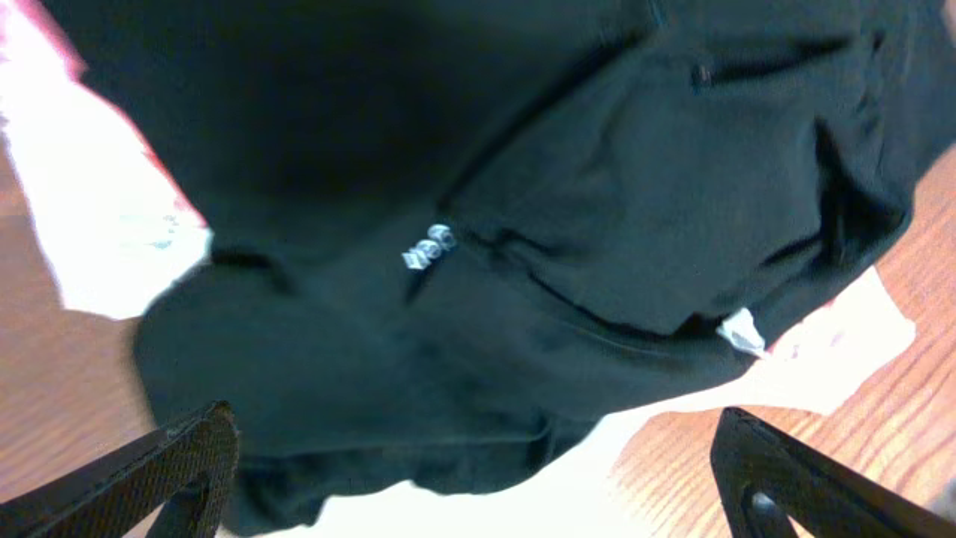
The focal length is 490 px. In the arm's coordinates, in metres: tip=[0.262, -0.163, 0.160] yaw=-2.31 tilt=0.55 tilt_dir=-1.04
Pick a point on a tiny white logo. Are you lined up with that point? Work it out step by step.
Tiny white logo: at (430, 247)
Where the gripper would land: (422, 367)
Gap right in the picture ≈ 0.003 m
Gap up in the picture ≈ 0.055 m
Picture right, in the arm's axes = (cos(yaw), sin(yaw)) = (cos(-2.31), sin(-2.31)) = (-0.674, -0.739)
Picture up, in the arm's axes = (-sin(yaw), cos(yaw)) = (0.739, -0.674)
Move = gap right * picture right + gap up * picture up = 0.003 * (-0.674, -0.739) + 0.055 * (0.739, -0.674) = (0.039, -0.039) m
Target = tip + move = (0.262, -0.163) + (0.039, -0.039) = (0.301, -0.202) m
Distance to move = sqrt(0.039^2 + (-0.039)^2) = 0.055 m
Lined up (within 0.02 m)? 0.055 >= 0.02, so no
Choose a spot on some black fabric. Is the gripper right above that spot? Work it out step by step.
Black fabric: at (523, 196)
Where the gripper would land: (422, 367)
Gap right in the picture ≈ 0.041 m
Gap up in the picture ≈ 0.077 m
Picture right, in the arm's axes = (cos(yaw), sin(yaw)) = (cos(-2.31), sin(-2.31)) = (-0.674, -0.739)
Picture up, in the arm's axes = (-sin(yaw), cos(yaw)) = (0.739, -0.674)
Move = gap right * picture right + gap up * picture up = 0.041 * (-0.674, -0.739) + 0.077 * (0.739, -0.674) = (0.029, -0.082) m
Target = tip + move = (0.262, -0.163) + (0.029, -0.082) = (0.291, -0.245) m
Distance to move = sqrt(0.029^2 + (-0.082)^2) = 0.087 m
Lined up (within 0.02 m)? 0.087 >= 0.02, so no
